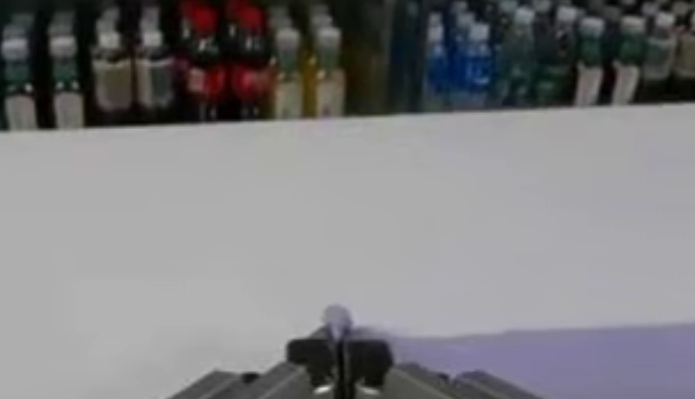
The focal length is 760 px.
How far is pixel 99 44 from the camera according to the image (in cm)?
115.6

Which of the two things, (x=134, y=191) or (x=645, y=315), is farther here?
(x=134, y=191)

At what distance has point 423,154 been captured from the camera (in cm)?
40.9

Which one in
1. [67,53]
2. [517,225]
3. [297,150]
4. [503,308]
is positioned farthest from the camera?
[67,53]

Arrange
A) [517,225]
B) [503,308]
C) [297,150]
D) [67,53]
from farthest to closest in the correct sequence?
1. [67,53]
2. [297,150]
3. [517,225]
4. [503,308]

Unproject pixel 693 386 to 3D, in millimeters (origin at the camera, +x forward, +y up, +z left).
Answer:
(269, -63, -117)

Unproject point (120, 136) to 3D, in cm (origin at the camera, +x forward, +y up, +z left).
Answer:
(39.7, 3.4, 12.2)

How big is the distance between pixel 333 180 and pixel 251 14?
0.874 m

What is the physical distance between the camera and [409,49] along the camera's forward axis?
1.202 meters

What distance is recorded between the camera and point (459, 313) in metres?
0.297

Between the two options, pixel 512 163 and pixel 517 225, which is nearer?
pixel 517 225

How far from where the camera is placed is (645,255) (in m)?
0.339

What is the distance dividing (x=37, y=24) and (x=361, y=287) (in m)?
1.105

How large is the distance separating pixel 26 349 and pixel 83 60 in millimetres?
1028

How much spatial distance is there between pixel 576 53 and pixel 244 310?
119.8 cm

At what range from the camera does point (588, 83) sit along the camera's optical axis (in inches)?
54.48

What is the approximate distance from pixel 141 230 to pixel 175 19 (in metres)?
0.982

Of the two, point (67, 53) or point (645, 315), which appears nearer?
point (645, 315)

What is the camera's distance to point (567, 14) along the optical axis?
1330mm

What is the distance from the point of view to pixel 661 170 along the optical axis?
408 mm

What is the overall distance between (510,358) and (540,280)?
4.9 cm

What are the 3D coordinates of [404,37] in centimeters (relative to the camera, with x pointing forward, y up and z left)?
(118.5, 25.3, -8.7)

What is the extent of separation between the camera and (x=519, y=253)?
0.334 metres
